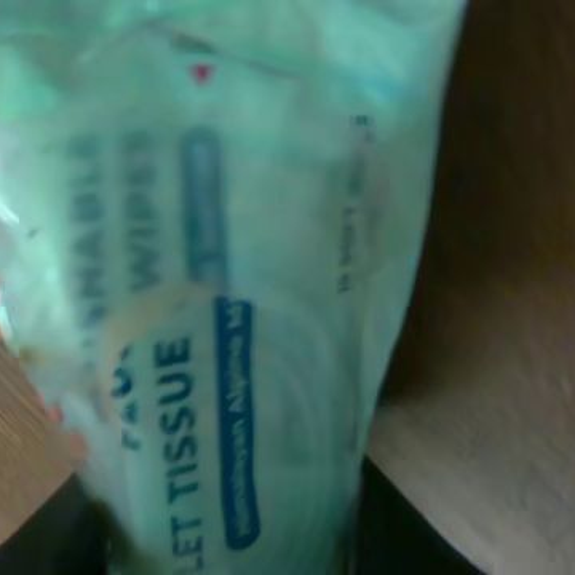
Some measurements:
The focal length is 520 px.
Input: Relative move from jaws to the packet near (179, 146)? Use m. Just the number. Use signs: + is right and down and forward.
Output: -0.004, -0.061, -0.013
